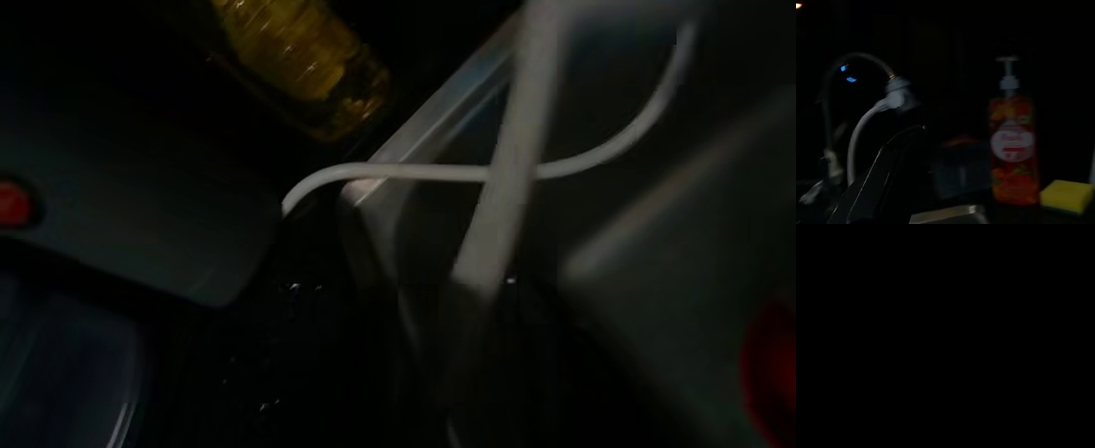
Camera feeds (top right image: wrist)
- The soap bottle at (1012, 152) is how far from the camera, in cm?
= 50.2
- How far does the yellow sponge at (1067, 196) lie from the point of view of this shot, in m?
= 0.486
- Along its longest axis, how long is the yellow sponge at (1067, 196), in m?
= 0.089
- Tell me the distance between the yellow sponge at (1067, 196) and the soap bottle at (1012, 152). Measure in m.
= 0.117
